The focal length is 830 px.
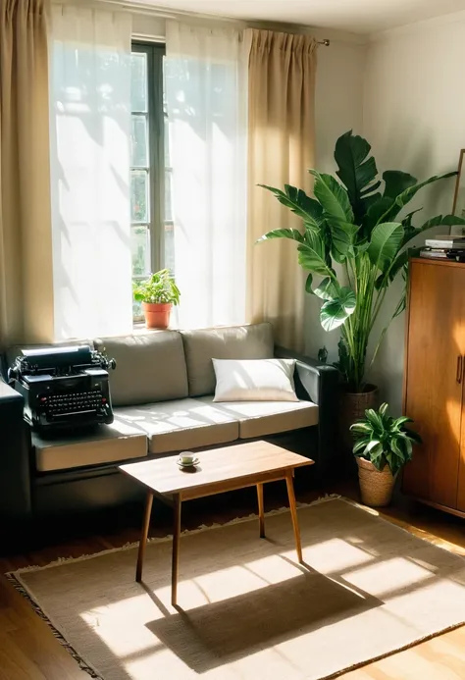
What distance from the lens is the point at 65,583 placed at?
11.3 ft

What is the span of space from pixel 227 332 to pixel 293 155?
45.4 inches

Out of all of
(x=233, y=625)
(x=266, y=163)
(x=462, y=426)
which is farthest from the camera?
(x=266, y=163)

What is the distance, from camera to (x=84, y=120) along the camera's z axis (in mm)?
4383

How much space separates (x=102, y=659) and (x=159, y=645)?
0.21 meters

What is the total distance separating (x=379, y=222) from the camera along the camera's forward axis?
14.8 ft

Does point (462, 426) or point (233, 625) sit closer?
point (233, 625)

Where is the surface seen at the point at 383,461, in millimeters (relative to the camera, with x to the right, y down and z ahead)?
(778, 628, 4273)

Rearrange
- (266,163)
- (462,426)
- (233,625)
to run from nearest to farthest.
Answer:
(233,625) → (462,426) → (266,163)

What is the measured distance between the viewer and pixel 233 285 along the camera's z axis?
5039mm

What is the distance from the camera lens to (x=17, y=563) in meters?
3.63

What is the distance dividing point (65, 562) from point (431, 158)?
2.98 metres

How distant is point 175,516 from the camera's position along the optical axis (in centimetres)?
319

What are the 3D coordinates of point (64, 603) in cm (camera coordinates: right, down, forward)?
(-67, 104, 327)

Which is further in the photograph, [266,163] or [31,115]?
[266,163]

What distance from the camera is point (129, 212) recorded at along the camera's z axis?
4.62 m

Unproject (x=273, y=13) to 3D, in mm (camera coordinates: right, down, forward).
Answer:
(227, -1823, 4617)

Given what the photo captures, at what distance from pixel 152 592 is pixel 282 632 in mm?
599

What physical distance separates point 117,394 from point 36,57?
69.7 inches

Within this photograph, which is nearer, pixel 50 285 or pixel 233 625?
pixel 233 625

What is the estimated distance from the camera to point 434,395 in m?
4.20

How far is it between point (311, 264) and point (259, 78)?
3.74 feet

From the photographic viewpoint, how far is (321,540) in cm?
393
